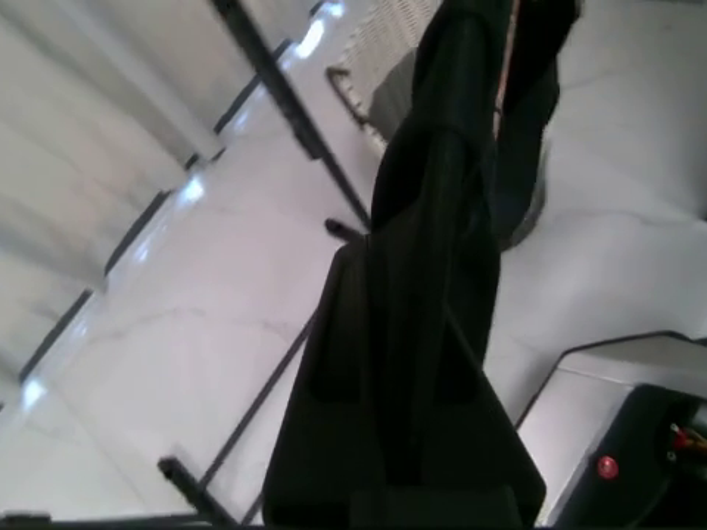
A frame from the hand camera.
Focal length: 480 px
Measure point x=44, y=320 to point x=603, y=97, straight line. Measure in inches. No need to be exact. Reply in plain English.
Estimated: 64 inches.
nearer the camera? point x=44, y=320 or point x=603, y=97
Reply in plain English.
Point x=603, y=97, by the look of it.
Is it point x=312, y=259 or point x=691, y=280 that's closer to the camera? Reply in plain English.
Point x=691, y=280 is the nearer one.
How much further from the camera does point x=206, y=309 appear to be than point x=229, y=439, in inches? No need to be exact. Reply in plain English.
Depth difference is 7 inches.
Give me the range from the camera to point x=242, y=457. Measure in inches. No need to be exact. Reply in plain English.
It's 43 inches away.
